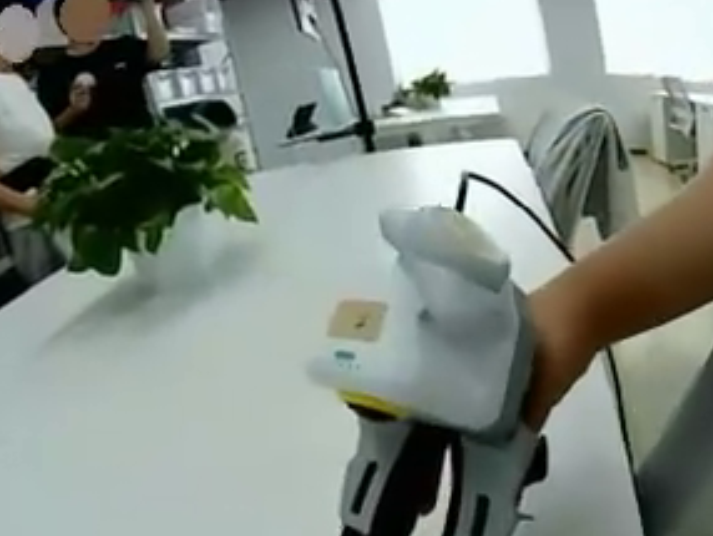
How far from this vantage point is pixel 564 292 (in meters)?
0.247

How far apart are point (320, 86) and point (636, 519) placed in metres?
2.138

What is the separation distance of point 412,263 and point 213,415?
34.8 cm

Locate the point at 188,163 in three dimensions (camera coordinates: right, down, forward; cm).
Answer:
(-25.1, -16.6, 76.6)

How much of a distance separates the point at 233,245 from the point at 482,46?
502.5cm

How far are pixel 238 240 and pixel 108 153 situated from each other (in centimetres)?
36.7

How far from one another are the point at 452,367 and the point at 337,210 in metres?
0.992

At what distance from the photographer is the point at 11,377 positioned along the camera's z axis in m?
0.638

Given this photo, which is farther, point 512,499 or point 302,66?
point 302,66

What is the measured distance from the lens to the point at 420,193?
1.186 metres

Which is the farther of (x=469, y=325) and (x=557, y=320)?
(x=557, y=320)

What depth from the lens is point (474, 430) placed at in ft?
0.610

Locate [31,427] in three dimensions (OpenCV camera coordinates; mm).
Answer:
(-366, 163, 490)

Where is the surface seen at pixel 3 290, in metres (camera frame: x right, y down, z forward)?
(-1.848, 0.031, 2.342)

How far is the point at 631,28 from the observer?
4.728 m

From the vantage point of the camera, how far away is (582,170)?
1052 millimetres

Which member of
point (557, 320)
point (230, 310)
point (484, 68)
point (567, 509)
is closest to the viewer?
point (557, 320)

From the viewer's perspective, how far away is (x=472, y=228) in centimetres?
17.5

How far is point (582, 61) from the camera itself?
4.993 metres

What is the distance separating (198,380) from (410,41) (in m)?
5.513

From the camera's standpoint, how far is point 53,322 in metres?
0.827

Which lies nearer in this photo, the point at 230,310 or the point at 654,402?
the point at 230,310

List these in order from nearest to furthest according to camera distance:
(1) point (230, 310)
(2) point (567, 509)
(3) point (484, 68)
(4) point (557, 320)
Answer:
(4) point (557, 320)
(2) point (567, 509)
(1) point (230, 310)
(3) point (484, 68)
